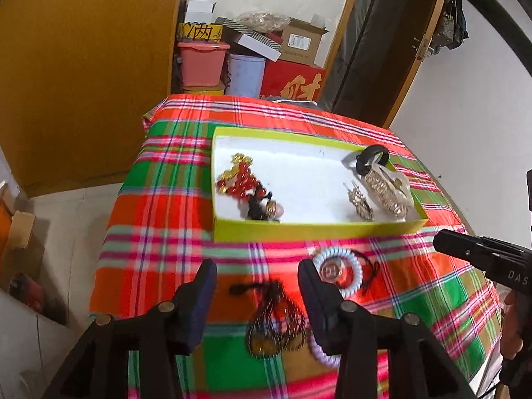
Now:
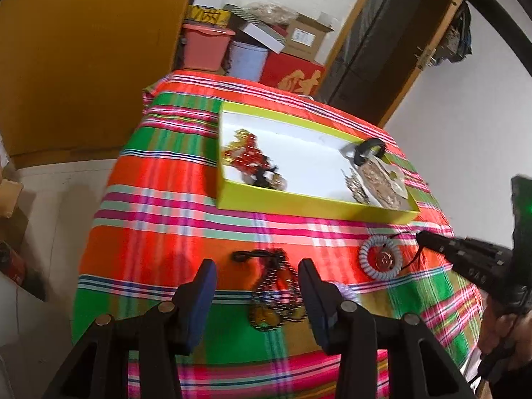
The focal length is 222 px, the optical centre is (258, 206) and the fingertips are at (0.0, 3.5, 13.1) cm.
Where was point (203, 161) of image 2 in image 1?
[199, 193]
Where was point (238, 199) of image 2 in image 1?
[234, 231]
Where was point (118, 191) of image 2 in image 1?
[119, 232]
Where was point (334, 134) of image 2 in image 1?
[334, 146]
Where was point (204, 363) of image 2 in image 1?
[206, 389]
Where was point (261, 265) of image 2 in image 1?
[258, 296]
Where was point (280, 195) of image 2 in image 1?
[274, 225]
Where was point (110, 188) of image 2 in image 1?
[111, 228]
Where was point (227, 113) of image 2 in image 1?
[221, 138]
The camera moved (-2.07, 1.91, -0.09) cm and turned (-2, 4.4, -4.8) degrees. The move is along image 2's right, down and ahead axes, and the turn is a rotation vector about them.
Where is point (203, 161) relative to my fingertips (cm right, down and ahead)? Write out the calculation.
Match in image 1: (199, 193)
Lens distortion: small
Without the rotation = (199, 193) rotated by (2, -4.4, 4.8) degrees = (182, 179)
Parallax in x = 182 - 203 = -21 px
Pixels from centre = 182 - 258 = -76 px
Depth = (focal length * move right - pixels from centre * move ahead) / parallax = (222 * (-2.07) - (-76) * (-0.09)) / (-21) = (-459.54 - 6.84) / (-21) = -466.38 / (-21) = 22.2 cm
Right of the camera ≈ -5.7 cm
Down from the camera ≈ -4.6 cm
Offset = (right, down, depth) - fingertips = (-5.7, -4.6, 22.2) - (0.0, 3.5, 13.1) = (-5.7, -8.1, 9.1) cm
Between the fingers? no
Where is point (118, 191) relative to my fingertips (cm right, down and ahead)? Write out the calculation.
Match in image 1: (119, 232)
Lens distortion: too large to triangulate
Estimated depth ≈ 16.5 cm
Right of the camera ≈ -12.2 cm
Down from the camera ≈ -1.3 cm
Offset = (right, down, depth) - fingertips = (-12.2, -1.3, 16.5) - (0.0, 3.5, 13.1) = (-12.2, -4.8, 3.4) cm
Between the fingers? no
